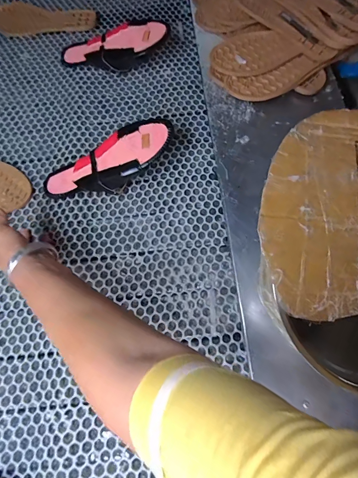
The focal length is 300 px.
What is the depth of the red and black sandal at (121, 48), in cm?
59.1
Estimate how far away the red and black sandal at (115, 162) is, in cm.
50.0
